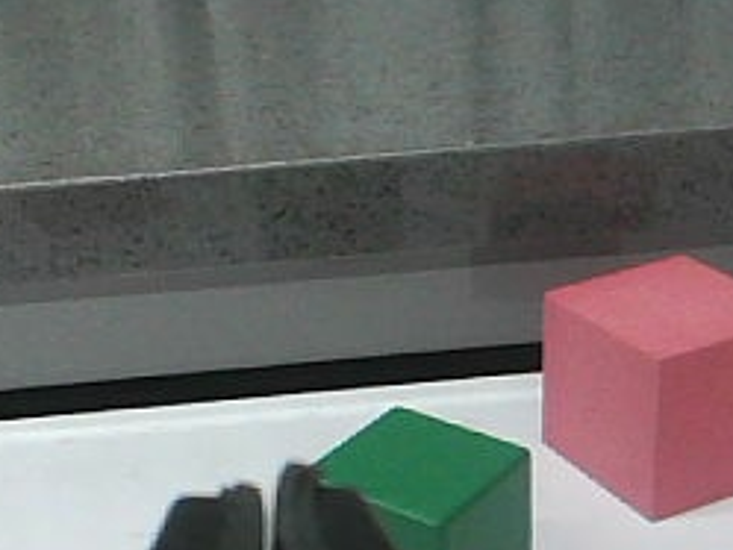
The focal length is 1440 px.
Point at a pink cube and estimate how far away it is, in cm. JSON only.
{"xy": [669, 360], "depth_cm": 44.4}
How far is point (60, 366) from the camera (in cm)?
56.3
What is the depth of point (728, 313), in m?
0.465
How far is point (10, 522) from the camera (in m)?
0.498
